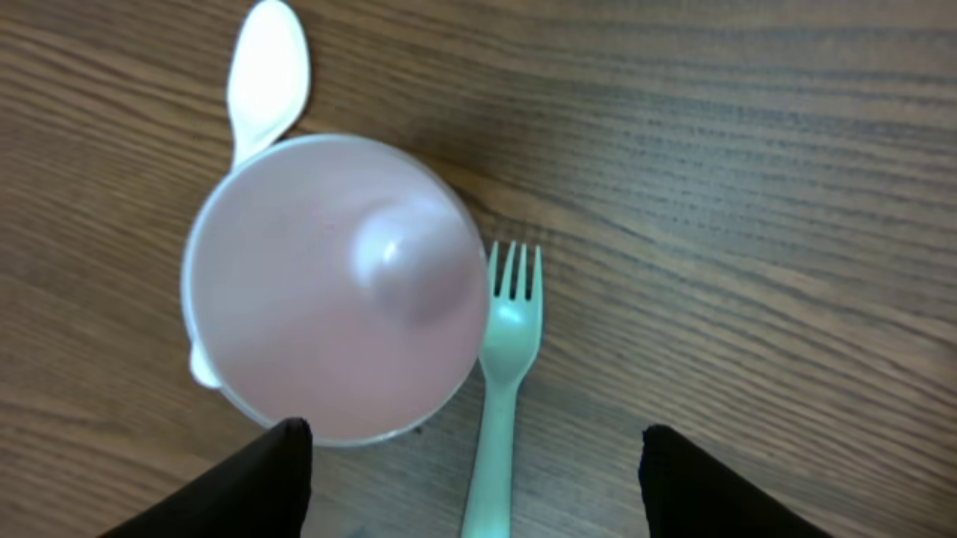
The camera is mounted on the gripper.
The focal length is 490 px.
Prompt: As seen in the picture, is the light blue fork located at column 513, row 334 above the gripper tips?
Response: yes

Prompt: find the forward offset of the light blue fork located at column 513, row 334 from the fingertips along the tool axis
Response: approx. 8.9 cm

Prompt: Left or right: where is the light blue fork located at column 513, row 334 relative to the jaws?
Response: right

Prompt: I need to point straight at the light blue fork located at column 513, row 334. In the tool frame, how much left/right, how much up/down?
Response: 1.4 cm to the right, 3.3 cm down

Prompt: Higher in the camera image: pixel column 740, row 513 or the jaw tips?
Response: the jaw tips

